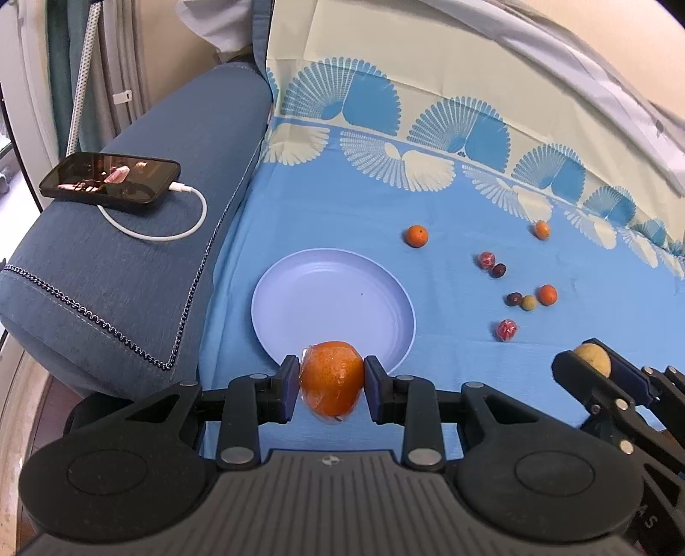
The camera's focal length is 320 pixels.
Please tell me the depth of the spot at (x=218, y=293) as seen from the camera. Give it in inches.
15.0

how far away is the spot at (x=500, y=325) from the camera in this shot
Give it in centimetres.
42.5

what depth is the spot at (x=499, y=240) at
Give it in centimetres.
57.3

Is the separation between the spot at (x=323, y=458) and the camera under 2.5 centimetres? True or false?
false

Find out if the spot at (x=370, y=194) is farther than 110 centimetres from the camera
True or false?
false

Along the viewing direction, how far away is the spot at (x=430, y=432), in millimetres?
69

